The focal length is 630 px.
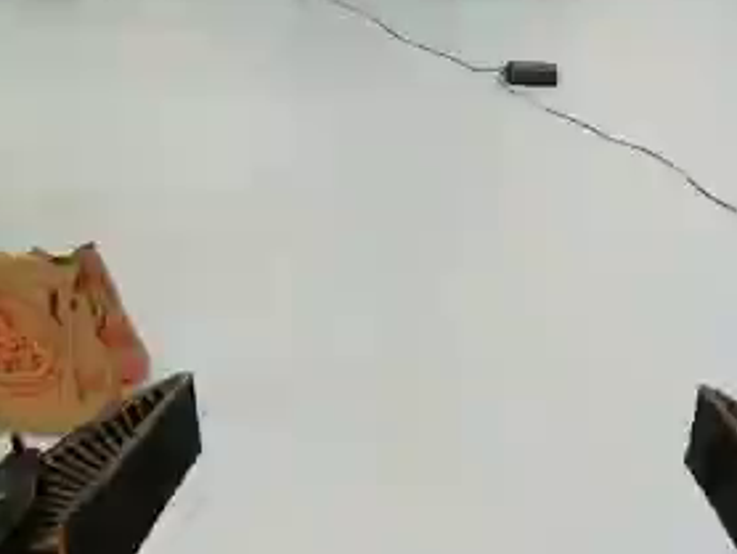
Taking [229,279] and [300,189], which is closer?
[229,279]

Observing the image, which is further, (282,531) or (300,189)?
(300,189)

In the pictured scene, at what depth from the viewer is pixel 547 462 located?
1080 millimetres

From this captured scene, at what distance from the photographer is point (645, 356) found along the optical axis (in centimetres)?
122.6

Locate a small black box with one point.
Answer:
(531,72)

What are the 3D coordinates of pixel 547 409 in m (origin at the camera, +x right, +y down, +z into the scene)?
(0.335, 0.250, 1.160)

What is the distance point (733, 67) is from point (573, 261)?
1.312 metres

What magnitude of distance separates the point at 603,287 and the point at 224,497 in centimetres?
88.3

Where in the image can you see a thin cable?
(709, 194)

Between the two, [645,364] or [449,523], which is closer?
[449,523]

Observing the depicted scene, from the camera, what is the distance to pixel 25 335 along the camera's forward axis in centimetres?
111.0

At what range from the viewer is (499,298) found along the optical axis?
1.381 meters

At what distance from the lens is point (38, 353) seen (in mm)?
1121

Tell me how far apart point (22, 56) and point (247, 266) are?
158.2 cm

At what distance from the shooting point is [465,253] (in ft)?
4.902

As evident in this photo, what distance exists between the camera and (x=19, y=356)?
1129 mm

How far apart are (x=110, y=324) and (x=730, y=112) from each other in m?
1.883

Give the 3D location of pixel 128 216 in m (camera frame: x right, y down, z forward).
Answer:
(-0.600, -0.153, 1.684)

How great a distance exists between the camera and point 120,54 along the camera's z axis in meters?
2.452
